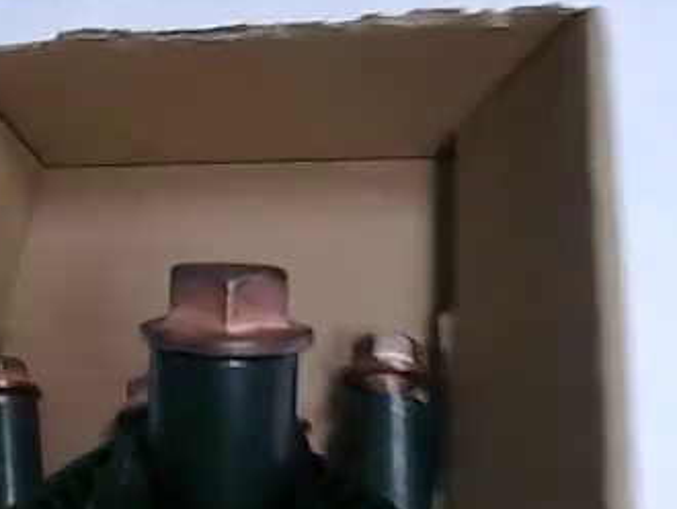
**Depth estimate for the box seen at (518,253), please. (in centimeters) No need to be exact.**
Approx. 20 cm.

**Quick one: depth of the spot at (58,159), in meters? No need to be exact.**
Approx. 0.27 m.

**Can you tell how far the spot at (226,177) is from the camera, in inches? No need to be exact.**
Approx. 10 in.

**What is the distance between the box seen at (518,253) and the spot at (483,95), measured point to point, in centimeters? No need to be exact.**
Approx. 5 cm.

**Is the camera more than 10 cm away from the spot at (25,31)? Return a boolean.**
True

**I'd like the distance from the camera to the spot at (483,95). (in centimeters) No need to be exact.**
Approx. 23 cm.

